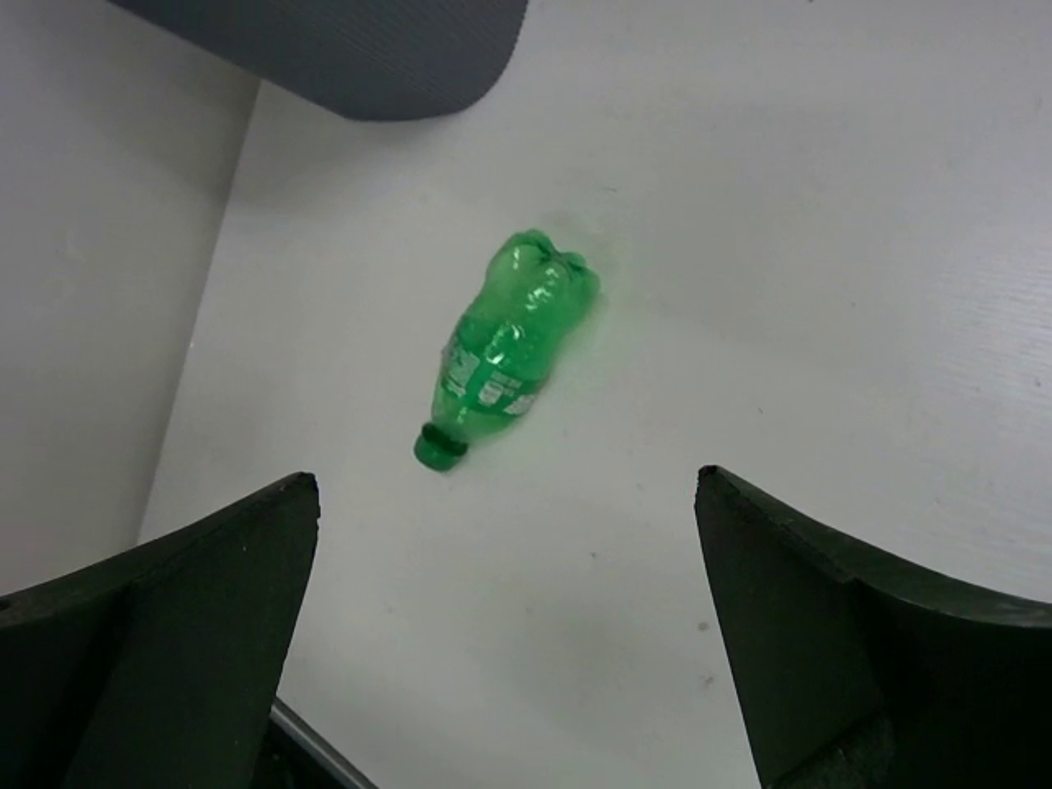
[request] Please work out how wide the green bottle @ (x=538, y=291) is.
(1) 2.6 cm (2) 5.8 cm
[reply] 2
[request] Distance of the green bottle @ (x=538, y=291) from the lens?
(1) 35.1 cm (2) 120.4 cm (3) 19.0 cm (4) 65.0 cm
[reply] 1
